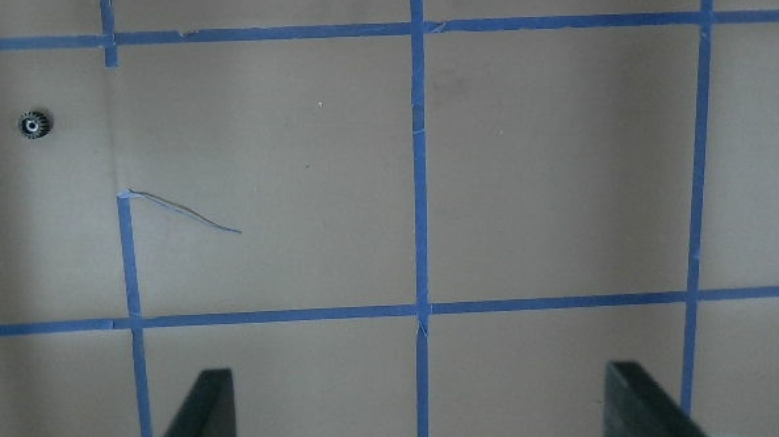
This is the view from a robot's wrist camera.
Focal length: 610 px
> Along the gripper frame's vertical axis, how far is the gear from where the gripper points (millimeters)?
Up by 50 mm
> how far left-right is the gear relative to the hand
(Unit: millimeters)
Left by 284 mm
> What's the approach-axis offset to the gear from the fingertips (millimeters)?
338 mm
